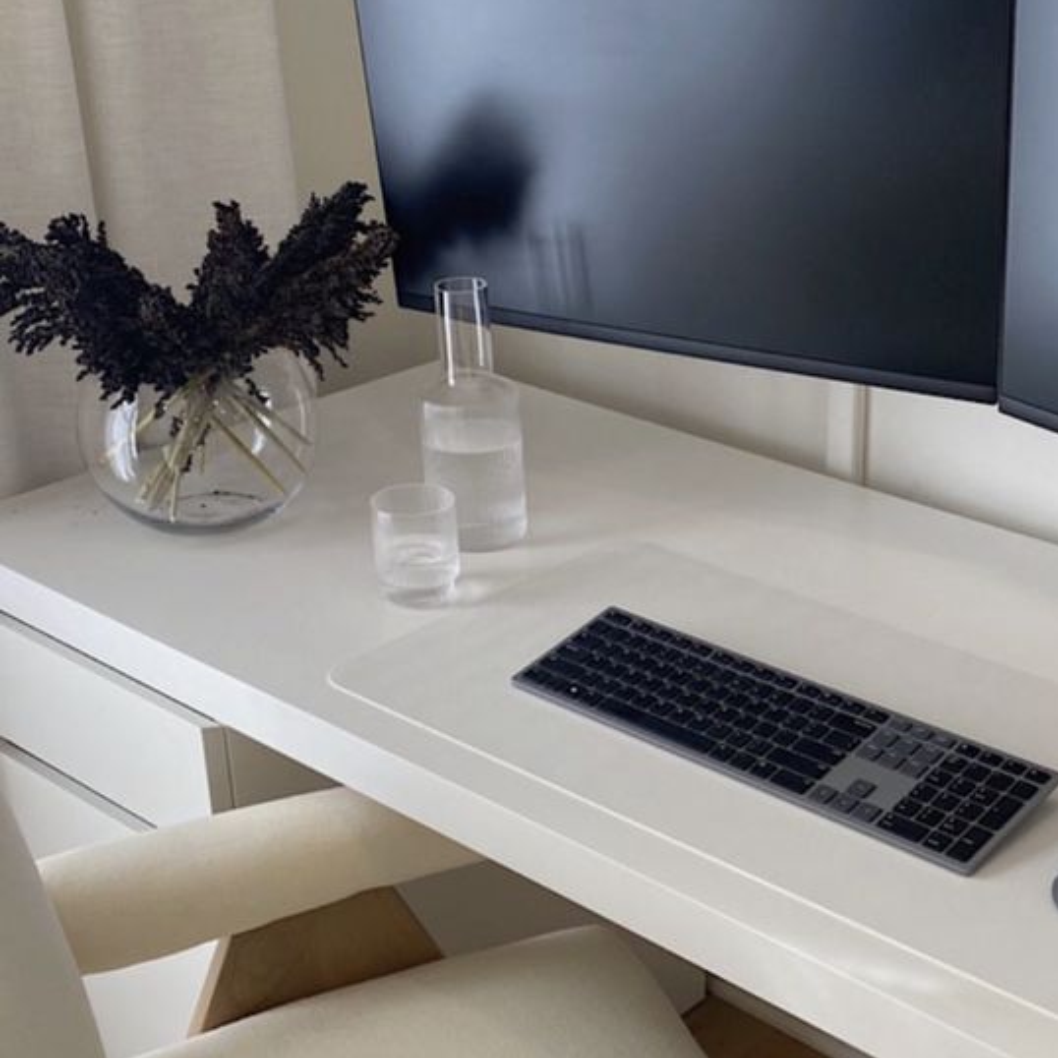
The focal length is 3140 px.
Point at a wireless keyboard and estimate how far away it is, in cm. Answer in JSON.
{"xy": [795, 738], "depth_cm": 220.5}
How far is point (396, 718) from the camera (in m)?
2.259
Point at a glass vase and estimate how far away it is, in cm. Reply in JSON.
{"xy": [205, 445], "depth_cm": 254.2}
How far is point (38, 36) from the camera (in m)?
2.559
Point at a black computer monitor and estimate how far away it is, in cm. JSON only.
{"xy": [701, 136], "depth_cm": 243.0}
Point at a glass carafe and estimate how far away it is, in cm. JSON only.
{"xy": [472, 423], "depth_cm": 252.8}
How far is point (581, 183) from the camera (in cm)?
251.3
